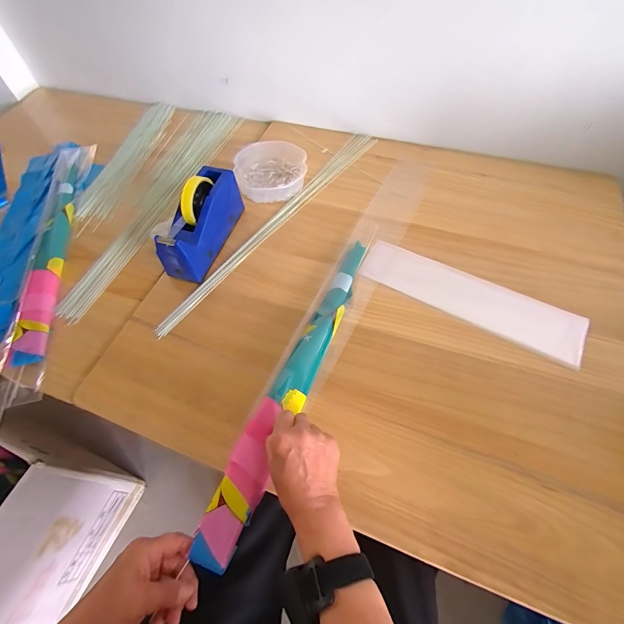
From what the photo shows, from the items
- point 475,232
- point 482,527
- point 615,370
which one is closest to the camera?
point 482,527

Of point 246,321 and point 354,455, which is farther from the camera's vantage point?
point 246,321

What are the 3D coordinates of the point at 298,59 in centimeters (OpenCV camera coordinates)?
(-5.8, -104.2, 137.9)

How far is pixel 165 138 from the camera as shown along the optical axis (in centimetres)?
85.3

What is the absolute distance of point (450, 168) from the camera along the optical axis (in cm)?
75.8

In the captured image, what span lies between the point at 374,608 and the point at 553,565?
0.251 m

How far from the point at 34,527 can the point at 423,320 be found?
77.3cm

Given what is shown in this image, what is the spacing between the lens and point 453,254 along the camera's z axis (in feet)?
2.060

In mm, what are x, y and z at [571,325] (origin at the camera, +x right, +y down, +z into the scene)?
(402, 21, 535)

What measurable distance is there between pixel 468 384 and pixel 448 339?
0.077 meters

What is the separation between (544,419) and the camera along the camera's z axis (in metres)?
0.465

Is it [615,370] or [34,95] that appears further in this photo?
[34,95]

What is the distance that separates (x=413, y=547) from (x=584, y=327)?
1.360 ft

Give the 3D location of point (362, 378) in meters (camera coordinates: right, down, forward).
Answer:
(0.074, 0.098, 0.496)

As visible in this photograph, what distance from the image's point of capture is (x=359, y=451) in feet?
1.462

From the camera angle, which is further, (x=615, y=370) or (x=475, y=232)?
(x=475, y=232)

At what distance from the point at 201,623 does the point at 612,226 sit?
87.9 centimetres

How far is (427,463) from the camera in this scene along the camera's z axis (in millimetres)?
439

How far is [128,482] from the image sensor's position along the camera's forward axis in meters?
0.848

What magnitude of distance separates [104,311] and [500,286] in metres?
0.686

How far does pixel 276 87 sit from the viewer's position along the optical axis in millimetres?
1483

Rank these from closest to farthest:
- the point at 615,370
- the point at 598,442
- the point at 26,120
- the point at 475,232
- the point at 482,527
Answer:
the point at 482,527, the point at 598,442, the point at 615,370, the point at 475,232, the point at 26,120

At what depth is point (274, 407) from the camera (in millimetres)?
441
